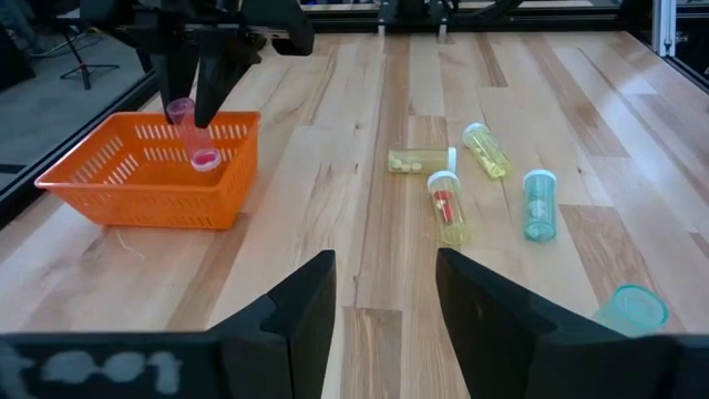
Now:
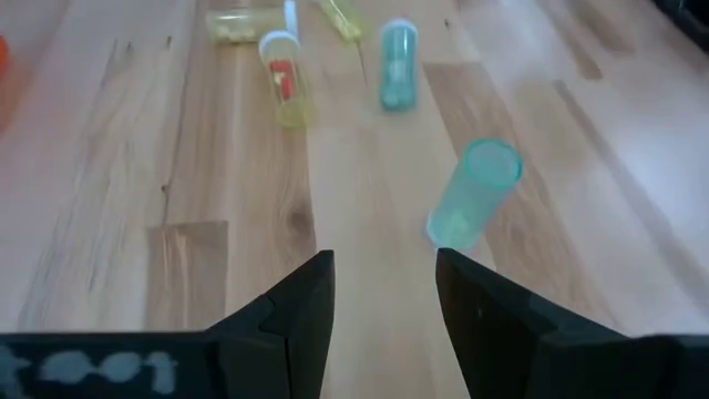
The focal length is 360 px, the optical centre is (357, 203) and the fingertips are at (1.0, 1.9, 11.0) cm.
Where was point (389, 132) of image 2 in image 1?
[532, 259]
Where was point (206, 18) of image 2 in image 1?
[388, 154]
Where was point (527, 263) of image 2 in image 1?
out of view
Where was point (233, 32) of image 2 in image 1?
[404, 165]
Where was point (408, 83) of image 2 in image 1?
[549, 221]
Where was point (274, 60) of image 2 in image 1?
[438, 191]
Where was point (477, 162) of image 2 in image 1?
[625, 304]
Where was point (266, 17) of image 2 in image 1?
[432, 156]
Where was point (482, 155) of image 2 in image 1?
[629, 299]
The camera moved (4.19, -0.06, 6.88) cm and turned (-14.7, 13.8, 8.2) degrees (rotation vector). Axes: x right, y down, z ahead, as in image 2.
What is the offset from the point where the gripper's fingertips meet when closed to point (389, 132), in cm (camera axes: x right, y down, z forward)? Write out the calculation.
Match in image 1: (532, 259)
Lens distortion: small
Without the rotation = (532, 259) rotated by (14.7, -13.8, -8.2) degrees = (434, 148)
Disparity in x = 434 − 389 = 45 px
Pixels from centre = 434 − 357 = 77 px
Depth = (focal length × move right − pixels from centre × move ahead) ÷ disparity = (360 × 4.19 − 77 × 6.88) ÷ 45 = (1508.4 − 529.76) ÷ 45 = 978.64 ÷ 45 = 21.7 cm
Right of the camera = (x − centre x) × depth ÷ focal length = (389 − 357) × 21.7 ÷ 360 = 1.9 cm
Down from the camera = (y − centre y) × depth ÷ focal length = (132 − 203) × 21.7 ÷ 360 = -4.3 cm
From the fingertips = (right, down, depth) − fingertips = (1.9, -4.3, 21.7) − (1.0, 1.9, 11.0) = (0.9, -6.2, 10.7) cm
Is that point where the fingertips would close? no
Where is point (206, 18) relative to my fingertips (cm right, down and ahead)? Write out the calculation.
Match in image 1: (388, 154)
Lens distortion: small
Without the rotation = (388, 154) rotated by (14.7, -13.8, -8.2) degrees = (285, 55)
Disparity in x = 285 − 206 = 79 px
Pixels from centre = 285 − 357 = -72 px
Depth = (focal length × move right − pixels from centre × move ahead) ÷ disparity = (360 × 4.19 − (-72) × 6.88) ÷ 79 = (1508.4 − (-495.36)) ÷ 79 = 2003.76 ÷ 79 = 25.4 cm
Right of the camera ≈ -10.7 cm
Down from the camera ≈ -13.3 cm
From the fingertips = (right, down, depth) − fingertips = (-10.7, -13.3, 25.4) − (1.0, 1.9, 11.0) = (-11.7, -15.2, 14.4) cm
Is that point where the fingertips would close? no
